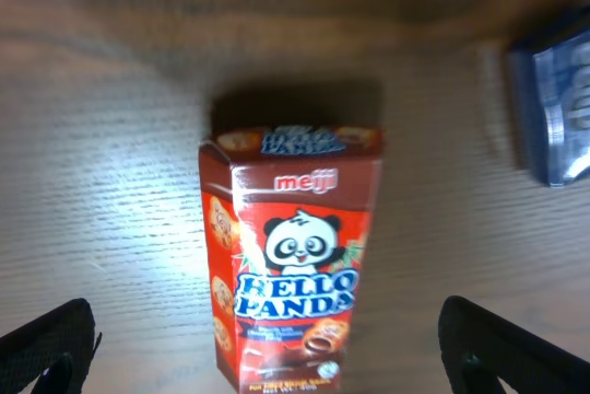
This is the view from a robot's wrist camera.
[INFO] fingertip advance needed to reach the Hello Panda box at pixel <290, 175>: 5.3 centimeters
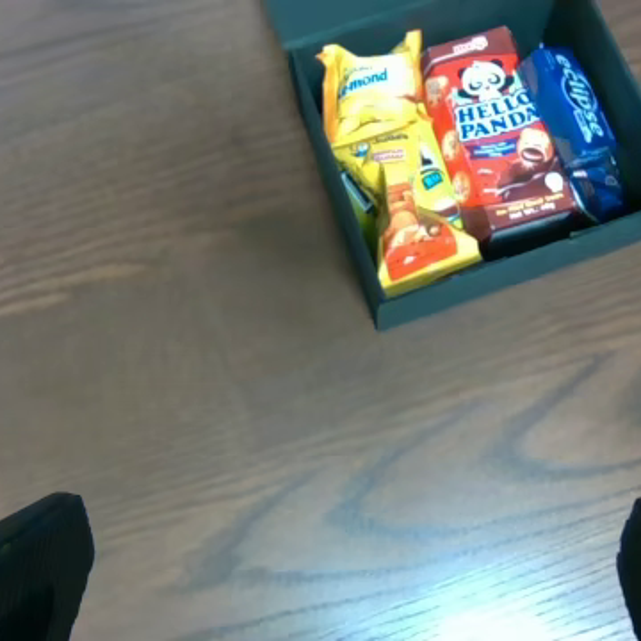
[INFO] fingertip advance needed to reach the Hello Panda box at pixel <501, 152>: 32.0 centimeters
